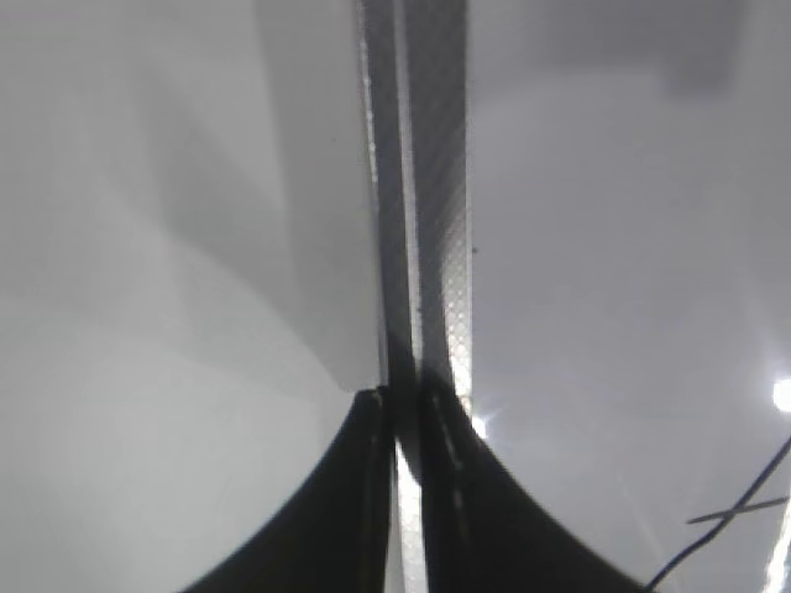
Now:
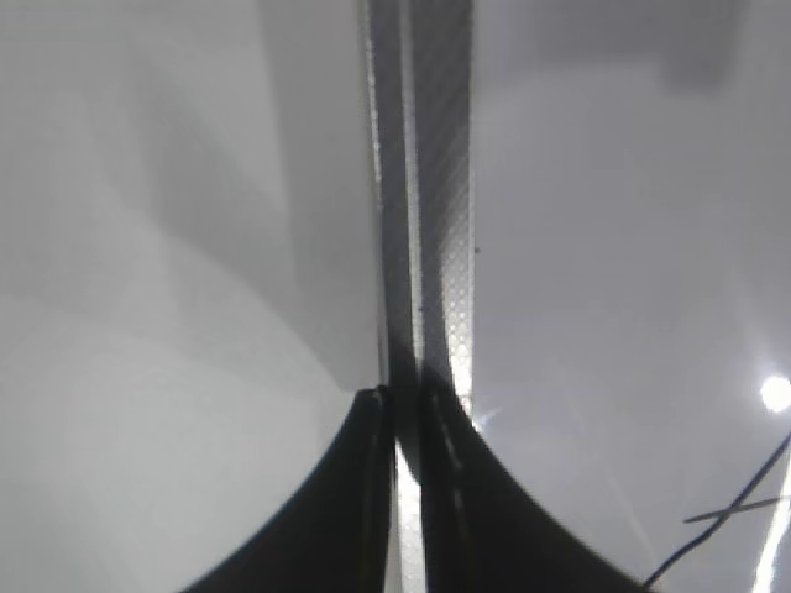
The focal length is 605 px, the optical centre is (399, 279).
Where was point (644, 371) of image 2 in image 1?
[649, 373]
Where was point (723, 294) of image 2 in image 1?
[727, 296]
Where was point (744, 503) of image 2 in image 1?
[749, 503]
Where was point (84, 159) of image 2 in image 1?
[96, 167]
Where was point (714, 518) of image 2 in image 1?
[719, 518]
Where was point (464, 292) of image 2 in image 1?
[462, 292]
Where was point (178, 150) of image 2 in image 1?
[187, 157]
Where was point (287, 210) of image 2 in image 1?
[293, 215]
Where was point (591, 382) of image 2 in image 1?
[596, 384]
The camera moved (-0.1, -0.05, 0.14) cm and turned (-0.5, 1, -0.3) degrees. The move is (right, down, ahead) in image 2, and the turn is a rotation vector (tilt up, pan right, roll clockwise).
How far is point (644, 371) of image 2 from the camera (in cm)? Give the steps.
In image 1: (649, 373)
Lens distortion: small
With the camera's turn undone = (649, 373) rotated by (0.5, -1, 0.3) degrees = (636, 368)
Parallax in x = 636 - 644 = -8 px, too small to triangulate
Depth by eye ≈ 12.1 cm
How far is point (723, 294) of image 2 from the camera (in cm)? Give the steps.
In image 1: (727, 296)
Lens distortion: small
With the camera's turn undone = (727, 296) rotated by (0.5, -1, 0.3) degrees = (713, 292)
Parallax in x = 713 - 723 = -10 px
Pixels from centre = 713 - 399 = 314 px
Depth = (focal length × move right - pixels from centre × move ahead) / parallax = (605 × (-0.1) - 314 × 0.14) / (-10) = (-60.5 - 43.96) / (-10) = -104.46 / (-10) = 10.4 cm
